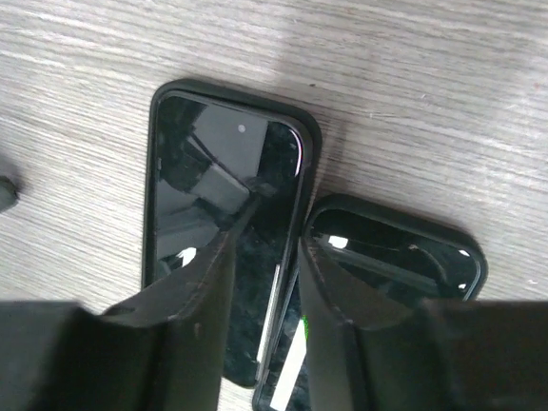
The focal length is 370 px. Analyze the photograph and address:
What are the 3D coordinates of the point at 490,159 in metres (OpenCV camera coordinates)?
(0.082, -0.017, 0.140)

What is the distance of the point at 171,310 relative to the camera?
7.3cm

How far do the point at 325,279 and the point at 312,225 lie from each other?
2.50 inches

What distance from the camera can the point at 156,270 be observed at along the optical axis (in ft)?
0.63

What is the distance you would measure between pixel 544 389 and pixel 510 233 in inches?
5.47

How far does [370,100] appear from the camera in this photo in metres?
0.14

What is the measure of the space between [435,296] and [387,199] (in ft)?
0.15

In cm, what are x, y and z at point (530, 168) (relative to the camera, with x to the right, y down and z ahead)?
(9.5, -1.4, 13.7)

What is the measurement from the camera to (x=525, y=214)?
0.472 ft

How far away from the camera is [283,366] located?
7.53 inches

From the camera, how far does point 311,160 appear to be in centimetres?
14.7

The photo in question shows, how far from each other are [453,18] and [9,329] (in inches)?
5.75

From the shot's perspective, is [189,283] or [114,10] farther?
[114,10]

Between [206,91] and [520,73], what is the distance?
0.379ft

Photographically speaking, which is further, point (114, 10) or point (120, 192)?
point (120, 192)

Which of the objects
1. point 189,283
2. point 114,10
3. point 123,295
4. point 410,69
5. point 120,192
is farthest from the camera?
point 123,295

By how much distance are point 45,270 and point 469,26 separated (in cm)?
26.5

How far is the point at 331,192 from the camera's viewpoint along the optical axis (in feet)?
0.53

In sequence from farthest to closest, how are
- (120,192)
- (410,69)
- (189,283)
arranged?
(120,192), (410,69), (189,283)

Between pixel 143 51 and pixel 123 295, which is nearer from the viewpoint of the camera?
pixel 143 51

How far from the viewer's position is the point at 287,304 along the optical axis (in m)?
0.17

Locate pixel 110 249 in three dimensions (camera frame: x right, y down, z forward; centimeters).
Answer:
(-9.5, 2.6, 21.5)

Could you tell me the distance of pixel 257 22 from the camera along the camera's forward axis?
14.3 centimetres
